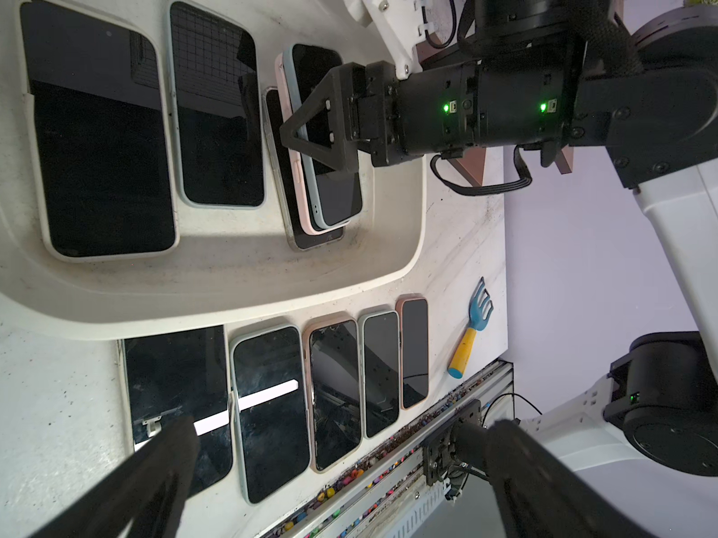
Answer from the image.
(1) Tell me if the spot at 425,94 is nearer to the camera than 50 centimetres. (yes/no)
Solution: yes
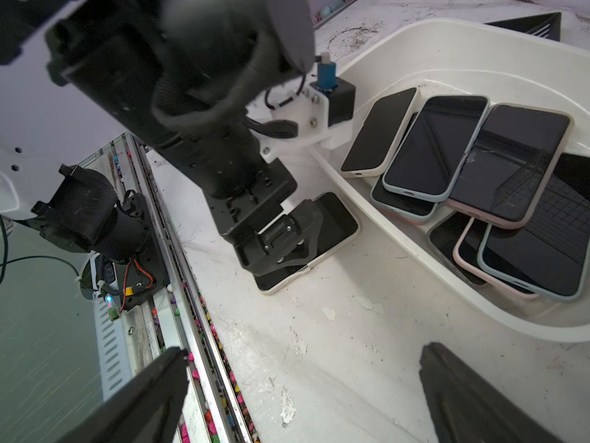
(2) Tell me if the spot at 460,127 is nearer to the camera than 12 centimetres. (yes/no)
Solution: no
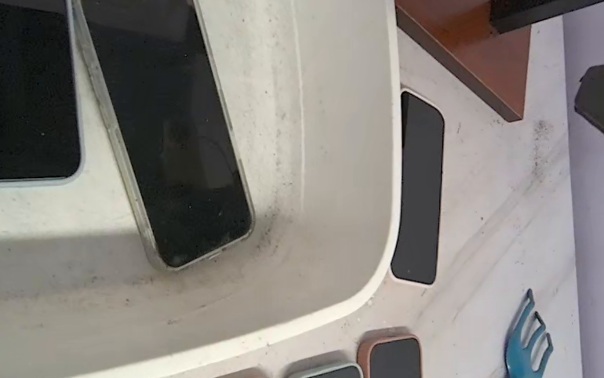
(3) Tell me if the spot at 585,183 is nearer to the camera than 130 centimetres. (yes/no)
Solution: yes
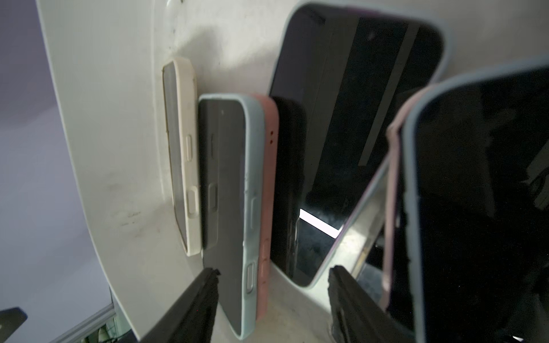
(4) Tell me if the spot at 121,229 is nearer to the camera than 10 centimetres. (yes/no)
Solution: no
